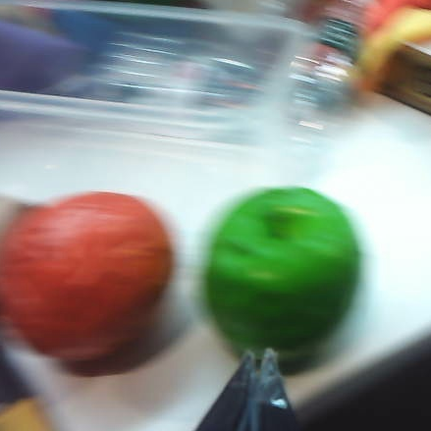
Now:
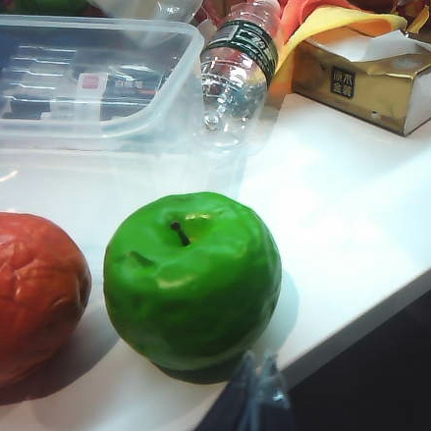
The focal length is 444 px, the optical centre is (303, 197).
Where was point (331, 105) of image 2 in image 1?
[414, 106]
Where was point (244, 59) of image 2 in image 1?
[332, 57]
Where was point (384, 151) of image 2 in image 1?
out of view
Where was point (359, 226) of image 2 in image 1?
out of view
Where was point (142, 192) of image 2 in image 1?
[226, 181]
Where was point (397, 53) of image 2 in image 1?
out of view
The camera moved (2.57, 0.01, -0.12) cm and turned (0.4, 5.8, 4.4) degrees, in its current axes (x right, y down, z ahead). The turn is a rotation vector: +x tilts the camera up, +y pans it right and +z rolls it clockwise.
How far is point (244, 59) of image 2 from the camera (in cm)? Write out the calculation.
In image 1: (332, 57)
Lens distortion: small
Without the rotation = (332, 57) rotated by (-0.4, -5.8, -4.4) degrees = (276, 60)
Shift in x = 276 - 244 = 32 px
Pixels from centre = 276 - 303 = -27 px
Depth = (focal length · move right - pixels from centre · move ahead) / shift = (444 · 2.57 - (-27) · (-0.12)) / 32 = (1141.08 - 3.24) / 32 = 1137.84 / 32 = 35.6 cm
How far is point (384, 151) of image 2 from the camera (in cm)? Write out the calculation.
In image 1: out of view, so can't triangulate
Depth by eye ≈ 36.8 cm
